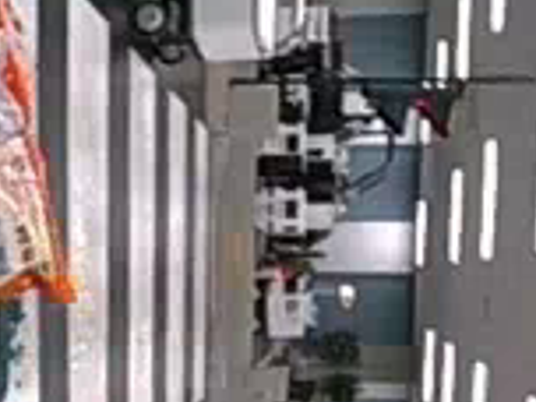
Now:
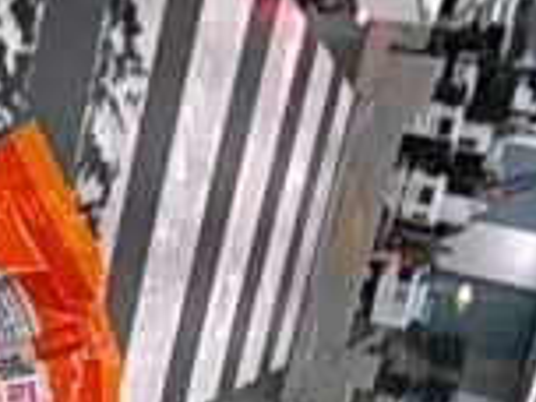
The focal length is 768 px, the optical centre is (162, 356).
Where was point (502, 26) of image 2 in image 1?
[320, 44]
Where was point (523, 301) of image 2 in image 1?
[397, 286]
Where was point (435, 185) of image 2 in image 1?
[296, 197]
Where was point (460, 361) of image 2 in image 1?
[355, 354]
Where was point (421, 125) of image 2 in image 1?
[271, 146]
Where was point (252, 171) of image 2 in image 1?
[139, 222]
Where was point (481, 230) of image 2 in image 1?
[345, 230]
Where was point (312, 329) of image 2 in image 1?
[219, 358]
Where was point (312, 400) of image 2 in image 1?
out of view
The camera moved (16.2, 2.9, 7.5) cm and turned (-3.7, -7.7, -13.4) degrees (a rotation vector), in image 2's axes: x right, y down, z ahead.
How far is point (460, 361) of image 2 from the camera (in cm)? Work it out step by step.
Match in image 1: (355, 354)
Lens distortion: small
Corrected for the turn = (355, 354) rotated by (3.7, 7.7, 13.4) degrees = (469, 363)
Shift in x = 469 - 460 = 9 px, too small to triangulate
Estimated depth ~ 1389.6 cm
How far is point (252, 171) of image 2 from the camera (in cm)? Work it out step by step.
Match in image 1: (139, 222)
Lens distortion: small
Corrected for the turn = (139, 222) rotated by (3.7, 7.7, 13.4) degrees = (280, 180)
Shift in x = 280 - 252 = 28 px
Pixels from centre = 280 - 162 = 118 px
Depth = (focal length * move right - pixels from centre * move ahead) / shift = (768 * 16.2 - 118 * 7.5) / 28 = (12441.6 - 885) / 28 = 11556.6 / 28 = 412.7 cm
